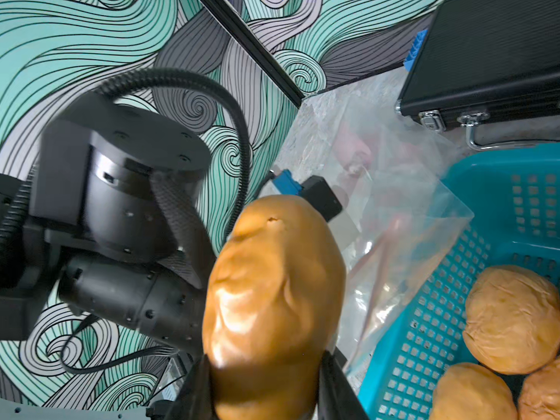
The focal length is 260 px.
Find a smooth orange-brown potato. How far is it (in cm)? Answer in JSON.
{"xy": [278, 274], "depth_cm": 8.4}
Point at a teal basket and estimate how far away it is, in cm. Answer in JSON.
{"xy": [547, 196], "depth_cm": 22.6}
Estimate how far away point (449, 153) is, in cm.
37.6
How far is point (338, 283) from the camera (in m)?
0.094
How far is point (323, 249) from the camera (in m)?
0.093
